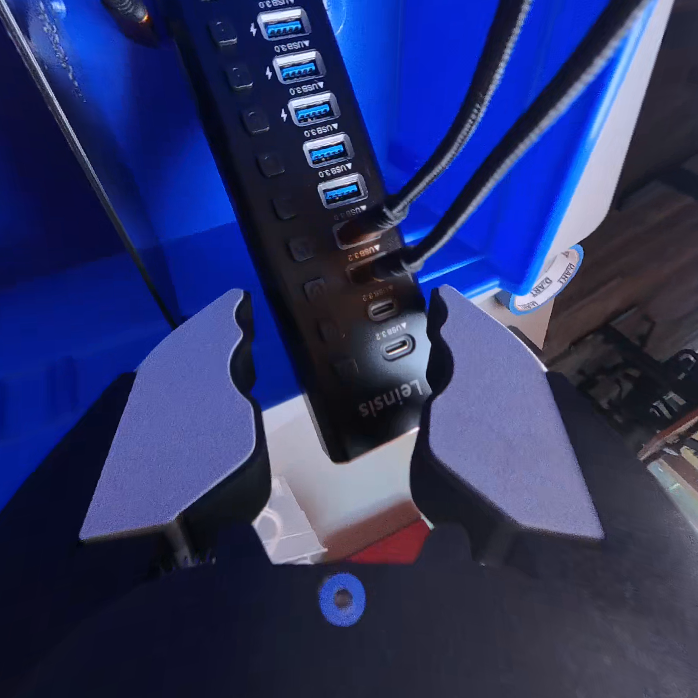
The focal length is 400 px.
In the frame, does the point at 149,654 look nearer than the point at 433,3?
Yes

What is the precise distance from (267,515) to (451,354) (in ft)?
1.363

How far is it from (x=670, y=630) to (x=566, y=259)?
1.469 feet

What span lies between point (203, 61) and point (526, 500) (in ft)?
0.446

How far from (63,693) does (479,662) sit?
4.5 centimetres

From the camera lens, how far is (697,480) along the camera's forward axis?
4285 mm

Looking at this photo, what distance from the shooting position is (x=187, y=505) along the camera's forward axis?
66 millimetres

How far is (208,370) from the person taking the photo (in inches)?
3.60

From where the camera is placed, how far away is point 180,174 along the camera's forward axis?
170 millimetres

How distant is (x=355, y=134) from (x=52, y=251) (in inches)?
5.58

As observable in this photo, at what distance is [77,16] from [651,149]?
211.0 cm

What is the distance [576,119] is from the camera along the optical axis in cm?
12.5

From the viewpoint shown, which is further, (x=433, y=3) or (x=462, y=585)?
(x=433, y=3)

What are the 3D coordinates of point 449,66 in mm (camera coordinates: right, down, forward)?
(41, -117, 157)

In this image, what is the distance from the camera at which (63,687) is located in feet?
0.148

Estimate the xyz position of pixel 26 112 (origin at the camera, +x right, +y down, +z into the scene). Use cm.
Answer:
(-11.3, -8.4, 13.3)

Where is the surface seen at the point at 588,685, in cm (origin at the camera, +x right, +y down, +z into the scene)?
(2.5, 3.5, 4.6)

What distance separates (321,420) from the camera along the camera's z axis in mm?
127

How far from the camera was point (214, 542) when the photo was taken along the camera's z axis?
0.070 meters

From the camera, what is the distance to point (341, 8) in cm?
15.2
